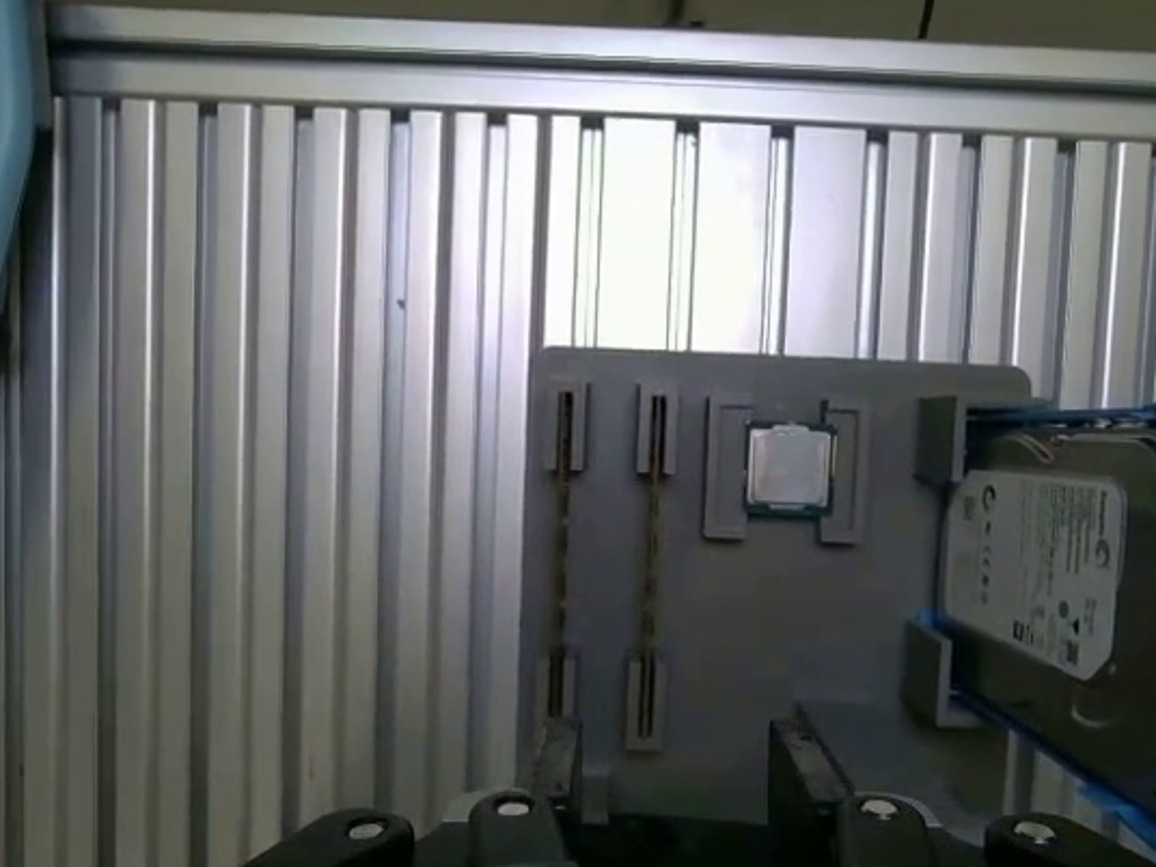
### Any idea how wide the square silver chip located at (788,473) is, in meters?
about 0.032 m

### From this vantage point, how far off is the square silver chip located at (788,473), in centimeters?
about 33.8 cm

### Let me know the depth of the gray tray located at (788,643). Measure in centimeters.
about 35.4 cm

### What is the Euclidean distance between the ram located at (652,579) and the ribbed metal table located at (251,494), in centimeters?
about 17.2 cm

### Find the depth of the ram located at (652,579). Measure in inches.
about 13.8 in

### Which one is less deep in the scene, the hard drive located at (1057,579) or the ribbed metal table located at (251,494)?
the hard drive

